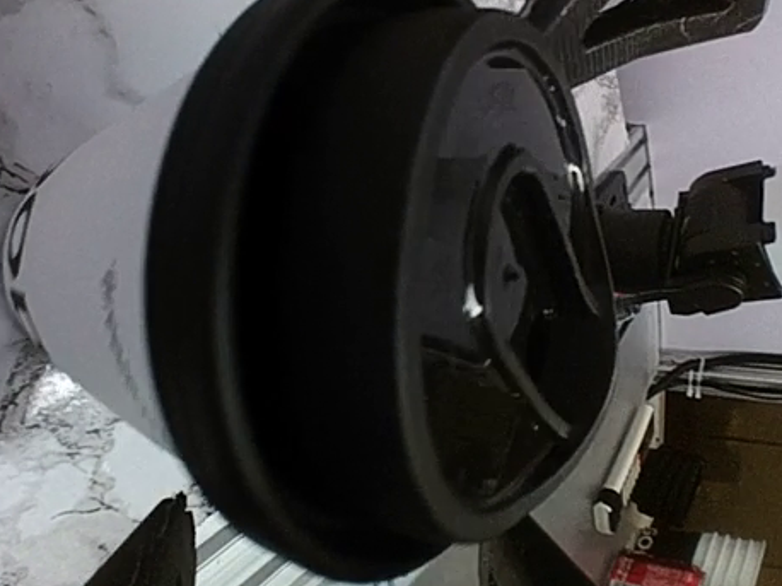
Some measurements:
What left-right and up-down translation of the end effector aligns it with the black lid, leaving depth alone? right by 0.3 cm and up by 6.0 cm
